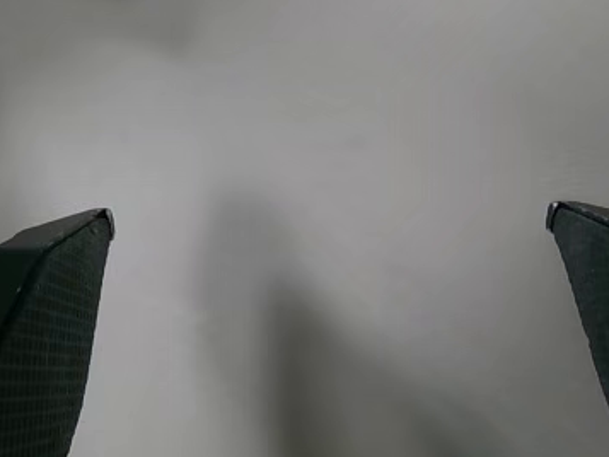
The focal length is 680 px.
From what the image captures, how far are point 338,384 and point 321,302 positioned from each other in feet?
0.055

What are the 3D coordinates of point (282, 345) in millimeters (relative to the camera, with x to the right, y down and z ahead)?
(-5, 23, 139)

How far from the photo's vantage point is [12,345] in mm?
65

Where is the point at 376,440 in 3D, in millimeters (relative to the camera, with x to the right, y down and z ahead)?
(13, 38, 126)

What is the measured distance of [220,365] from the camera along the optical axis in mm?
140

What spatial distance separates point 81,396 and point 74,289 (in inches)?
0.58

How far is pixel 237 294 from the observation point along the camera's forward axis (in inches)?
5.75

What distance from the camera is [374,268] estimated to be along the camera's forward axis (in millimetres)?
139

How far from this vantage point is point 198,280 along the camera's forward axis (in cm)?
15.0

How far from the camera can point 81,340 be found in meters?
0.087

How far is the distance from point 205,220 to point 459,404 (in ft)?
0.227

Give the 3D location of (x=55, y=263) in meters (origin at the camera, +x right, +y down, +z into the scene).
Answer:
(-0.029, 0.004, 0.078)

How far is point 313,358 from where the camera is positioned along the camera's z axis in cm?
13.6

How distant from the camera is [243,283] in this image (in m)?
0.147

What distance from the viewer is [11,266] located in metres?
0.074
